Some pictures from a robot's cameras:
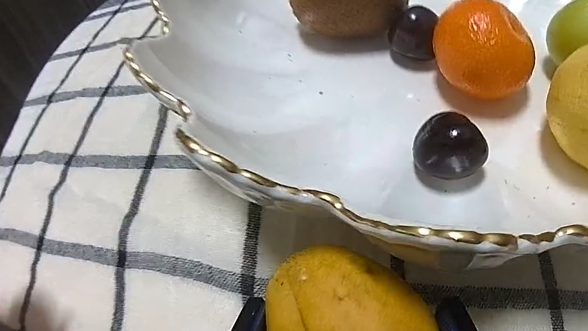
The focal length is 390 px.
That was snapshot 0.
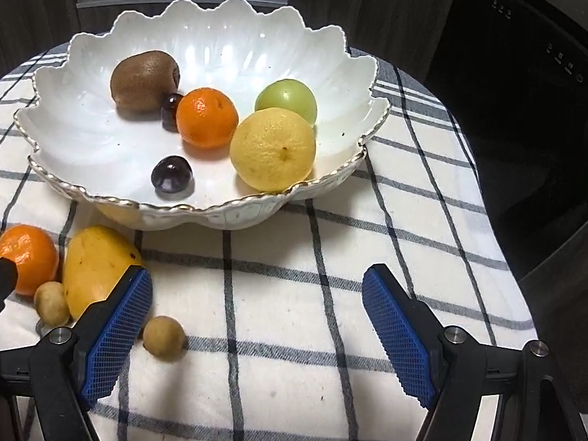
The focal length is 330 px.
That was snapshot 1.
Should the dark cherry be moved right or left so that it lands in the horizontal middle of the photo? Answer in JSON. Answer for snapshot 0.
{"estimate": "left"}
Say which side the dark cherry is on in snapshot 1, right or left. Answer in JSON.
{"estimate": "left"}
